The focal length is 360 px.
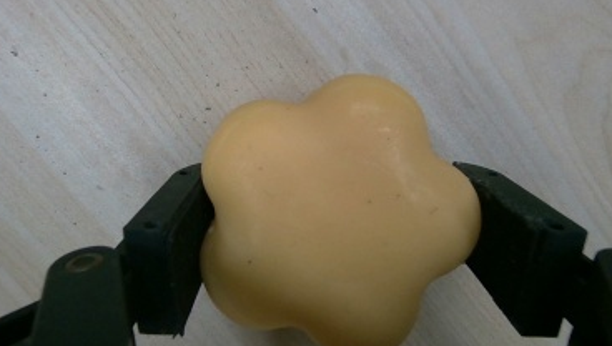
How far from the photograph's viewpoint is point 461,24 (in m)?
0.110

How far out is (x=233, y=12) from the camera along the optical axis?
0.343 ft

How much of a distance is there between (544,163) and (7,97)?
163 millimetres

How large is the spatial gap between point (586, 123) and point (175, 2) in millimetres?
133

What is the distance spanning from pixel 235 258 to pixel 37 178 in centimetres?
7.2

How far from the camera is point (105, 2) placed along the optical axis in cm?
10.1

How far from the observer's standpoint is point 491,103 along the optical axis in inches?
4.43

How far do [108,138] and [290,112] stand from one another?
0.199 feet

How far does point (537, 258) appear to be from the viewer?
6.7 centimetres

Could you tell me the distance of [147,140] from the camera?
105mm

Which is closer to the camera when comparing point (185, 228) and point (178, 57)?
point (185, 228)

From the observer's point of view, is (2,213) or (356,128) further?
(2,213)

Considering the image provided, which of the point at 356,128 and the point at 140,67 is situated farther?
the point at 140,67

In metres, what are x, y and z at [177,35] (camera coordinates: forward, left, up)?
(0.104, 0.038, 0.040)

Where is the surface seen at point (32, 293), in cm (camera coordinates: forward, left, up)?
(10.4, 8.0, -3.5)

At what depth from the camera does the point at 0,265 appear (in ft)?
0.339

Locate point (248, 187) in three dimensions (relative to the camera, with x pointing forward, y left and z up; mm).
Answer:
(72, 11, -3)

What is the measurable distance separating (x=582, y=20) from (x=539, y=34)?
0.049 feet

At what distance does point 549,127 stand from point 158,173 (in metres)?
0.122

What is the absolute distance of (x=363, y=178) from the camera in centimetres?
7.2

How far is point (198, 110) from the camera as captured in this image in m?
0.105
